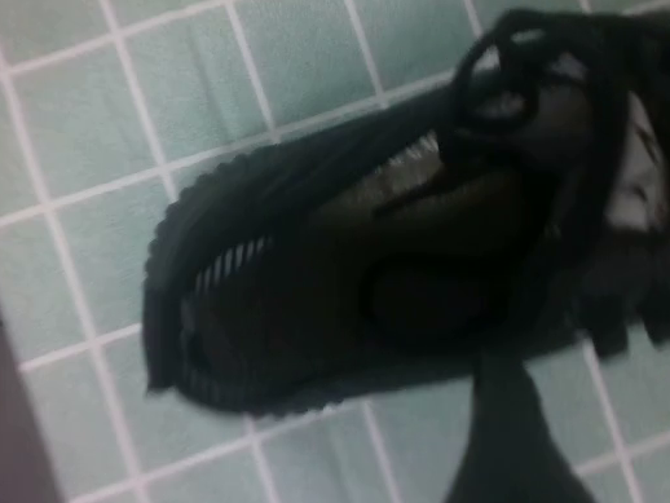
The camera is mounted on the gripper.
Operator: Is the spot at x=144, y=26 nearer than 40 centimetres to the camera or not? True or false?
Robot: true
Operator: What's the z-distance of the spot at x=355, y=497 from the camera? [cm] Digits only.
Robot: 27.8
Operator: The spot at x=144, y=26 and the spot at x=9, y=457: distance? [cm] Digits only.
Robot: 15.8
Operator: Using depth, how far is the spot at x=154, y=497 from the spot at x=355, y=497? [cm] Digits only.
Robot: 7.0
